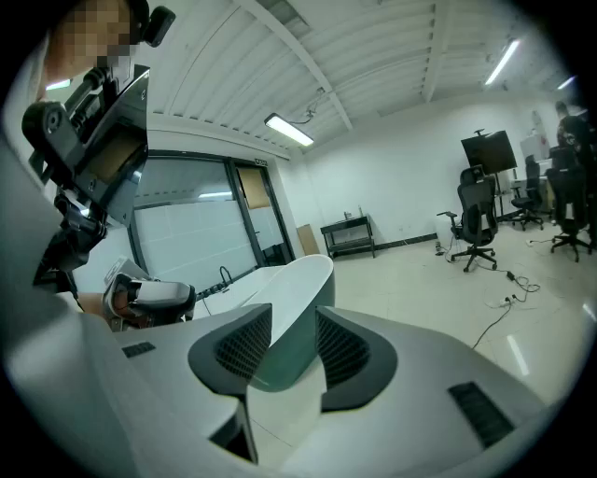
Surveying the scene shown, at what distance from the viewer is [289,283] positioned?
1.451 meters

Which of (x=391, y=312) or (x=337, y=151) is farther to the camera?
(x=337, y=151)

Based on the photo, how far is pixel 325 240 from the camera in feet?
9.621

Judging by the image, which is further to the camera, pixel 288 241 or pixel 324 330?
pixel 288 241

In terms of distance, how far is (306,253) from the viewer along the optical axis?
2.903 metres

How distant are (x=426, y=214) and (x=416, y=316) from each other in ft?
7.187

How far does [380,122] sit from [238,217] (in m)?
3.276

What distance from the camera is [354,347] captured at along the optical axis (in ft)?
0.205

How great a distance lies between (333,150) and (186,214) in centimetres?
302.7

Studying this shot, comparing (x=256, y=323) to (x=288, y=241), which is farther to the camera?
(x=288, y=241)

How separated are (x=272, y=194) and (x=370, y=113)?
271.7cm

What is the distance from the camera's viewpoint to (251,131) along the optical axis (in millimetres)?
2034

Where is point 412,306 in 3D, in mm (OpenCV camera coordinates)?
(1110, 672, 1039)

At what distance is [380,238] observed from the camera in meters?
2.736

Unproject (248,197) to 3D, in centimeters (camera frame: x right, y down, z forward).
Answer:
(-87.4, -70.8, 241.2)

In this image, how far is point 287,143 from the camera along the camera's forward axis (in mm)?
2751

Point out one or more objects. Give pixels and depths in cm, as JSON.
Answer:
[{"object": "oval bathtub", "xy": [299, 279], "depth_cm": 145.0}]

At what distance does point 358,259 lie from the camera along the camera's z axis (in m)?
2.713
